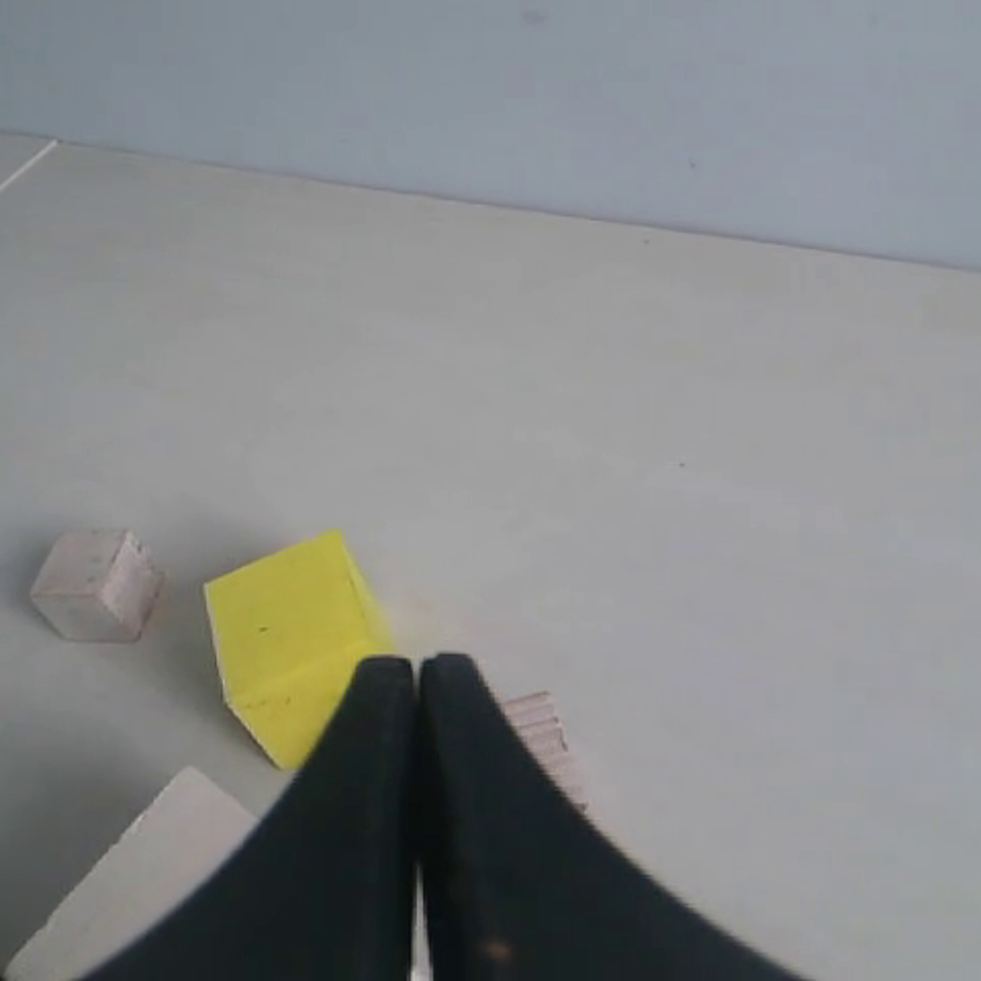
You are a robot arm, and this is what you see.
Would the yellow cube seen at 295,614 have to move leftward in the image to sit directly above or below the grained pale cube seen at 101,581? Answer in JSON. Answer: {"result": "yes"}
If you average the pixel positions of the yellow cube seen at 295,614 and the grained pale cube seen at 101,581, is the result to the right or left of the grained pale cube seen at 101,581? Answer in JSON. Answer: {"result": "right"}
